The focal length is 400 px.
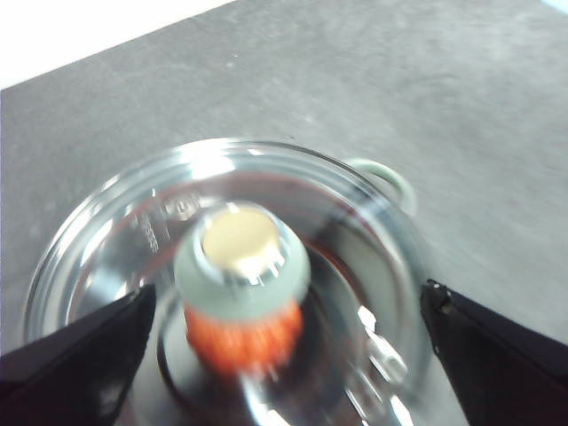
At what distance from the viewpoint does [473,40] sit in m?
0.65

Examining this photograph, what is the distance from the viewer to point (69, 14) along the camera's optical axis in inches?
20.61

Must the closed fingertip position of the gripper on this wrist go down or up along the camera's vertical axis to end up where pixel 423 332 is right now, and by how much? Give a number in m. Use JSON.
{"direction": "down", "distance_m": 0.046}

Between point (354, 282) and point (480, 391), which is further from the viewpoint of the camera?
point (354, 282)

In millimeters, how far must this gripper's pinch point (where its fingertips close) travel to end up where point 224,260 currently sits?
70

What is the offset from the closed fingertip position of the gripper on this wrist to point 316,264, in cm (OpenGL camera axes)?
(2.2, -1.6, -20.6)

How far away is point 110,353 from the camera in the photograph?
0.10 m

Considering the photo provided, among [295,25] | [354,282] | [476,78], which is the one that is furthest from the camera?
[295,25]

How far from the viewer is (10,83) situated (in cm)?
52.4

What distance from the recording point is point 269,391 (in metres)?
0.30

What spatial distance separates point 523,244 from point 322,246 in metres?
0.25

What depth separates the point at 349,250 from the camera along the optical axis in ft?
1.03

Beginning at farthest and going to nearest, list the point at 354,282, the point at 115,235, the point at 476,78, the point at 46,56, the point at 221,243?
the point at 476,78, the point at 46,56, the point at 354,282, the point at 115,235, the point at 221,243

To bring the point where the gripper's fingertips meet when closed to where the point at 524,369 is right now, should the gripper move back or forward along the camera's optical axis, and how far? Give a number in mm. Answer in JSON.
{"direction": "back", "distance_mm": 46}

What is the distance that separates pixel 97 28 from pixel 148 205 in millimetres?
411

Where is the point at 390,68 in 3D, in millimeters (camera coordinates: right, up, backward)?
(147, 213, -596)

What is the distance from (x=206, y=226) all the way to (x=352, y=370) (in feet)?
0.53

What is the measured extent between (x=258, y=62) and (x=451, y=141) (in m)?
0.29

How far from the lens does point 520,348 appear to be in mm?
88

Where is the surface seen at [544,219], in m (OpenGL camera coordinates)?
(0.288, -0.007, -0.459)

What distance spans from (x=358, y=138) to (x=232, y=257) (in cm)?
35.7

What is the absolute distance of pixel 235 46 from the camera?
1.979 feet

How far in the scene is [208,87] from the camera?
1.792ft

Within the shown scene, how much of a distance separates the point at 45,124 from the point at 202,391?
387 mm

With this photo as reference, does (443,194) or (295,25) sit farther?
(295,25)

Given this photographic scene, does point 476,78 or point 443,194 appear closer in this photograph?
point 443,194

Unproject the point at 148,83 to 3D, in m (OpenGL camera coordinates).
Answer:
(-0.190, 0.174, -0.543)
